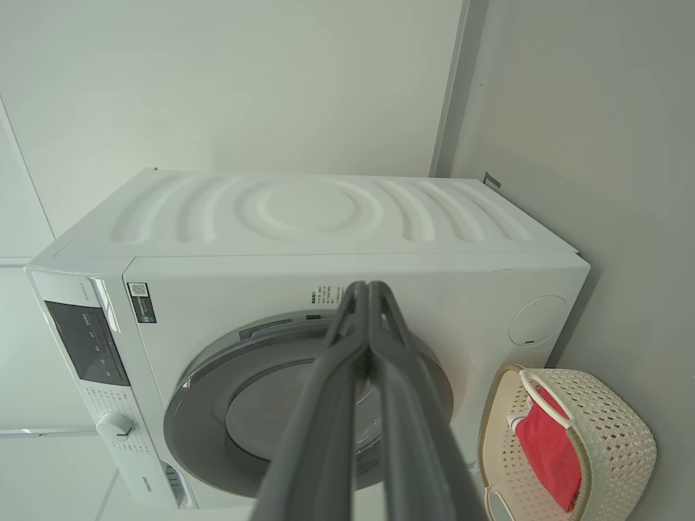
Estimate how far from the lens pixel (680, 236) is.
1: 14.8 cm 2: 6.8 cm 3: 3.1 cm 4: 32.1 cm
4: 32.1 cm
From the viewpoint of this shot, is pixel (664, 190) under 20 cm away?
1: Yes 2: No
2: No
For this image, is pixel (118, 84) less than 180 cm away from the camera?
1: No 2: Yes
2: Yes
